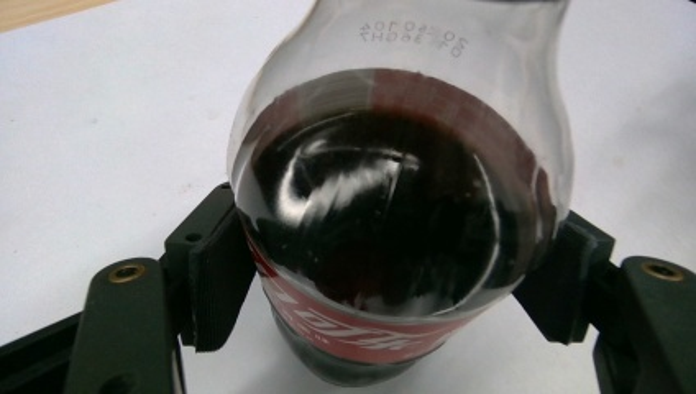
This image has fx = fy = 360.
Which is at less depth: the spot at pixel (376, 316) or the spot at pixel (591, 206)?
The spot at pixel (376, 316).

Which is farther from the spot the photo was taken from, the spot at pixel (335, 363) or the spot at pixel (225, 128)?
The spot at pixel (225, 128).

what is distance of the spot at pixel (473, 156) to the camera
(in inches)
3 in.

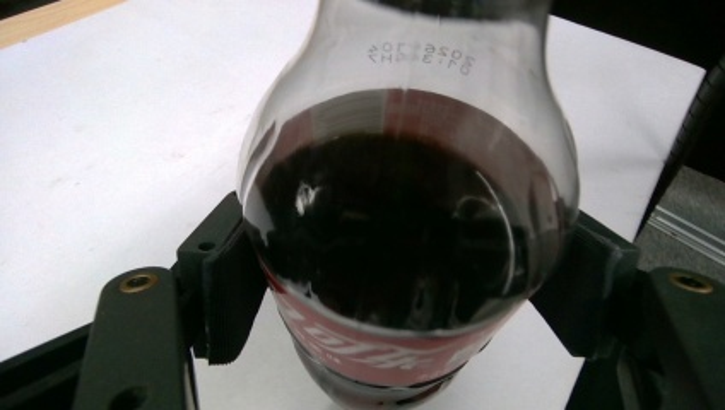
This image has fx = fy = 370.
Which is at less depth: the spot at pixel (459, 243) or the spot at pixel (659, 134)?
The spot at pixel (459, 243).

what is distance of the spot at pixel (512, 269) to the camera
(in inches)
3 in.

